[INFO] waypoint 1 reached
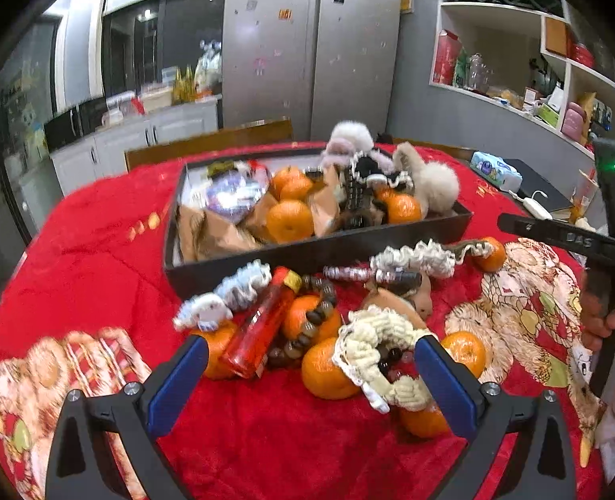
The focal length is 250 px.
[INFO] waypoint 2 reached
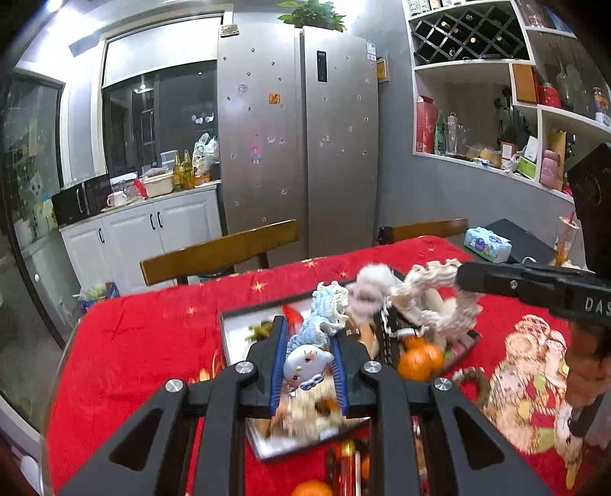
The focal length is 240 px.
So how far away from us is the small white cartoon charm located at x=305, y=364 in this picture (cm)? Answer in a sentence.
The depth of the small white cartoon charm located at x=305, y=364 is 9.1 centimeters.
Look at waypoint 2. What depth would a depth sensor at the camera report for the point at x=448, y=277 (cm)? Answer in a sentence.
The image puts the point at x=448, y=277 at a depth of 12.7 centimeters.
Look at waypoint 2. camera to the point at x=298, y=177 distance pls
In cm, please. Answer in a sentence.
The z-distance from the camera to the point at x=298, y=177 is 116.1 centimeters.
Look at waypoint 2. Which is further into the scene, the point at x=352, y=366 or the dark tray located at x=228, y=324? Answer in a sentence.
Between the dark tray located at x=228, y=324 and the point at x=352, y=366, the one that lies farther from the camera is the dark tray located at x=228, y=324.
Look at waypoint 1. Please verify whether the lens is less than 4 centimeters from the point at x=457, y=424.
no
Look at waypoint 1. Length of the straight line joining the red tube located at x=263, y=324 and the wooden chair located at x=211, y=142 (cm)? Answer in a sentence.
The 3D distance between the red tube located at x=263, y=324 and the wooden chair located at x=211, y=142 comes to 65.4 centimeters.
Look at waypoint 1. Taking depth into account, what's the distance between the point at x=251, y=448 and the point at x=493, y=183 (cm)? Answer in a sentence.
The distance from the point at x=251, y=448 to the point at x=493, y=183 is 70.8 centimeters.
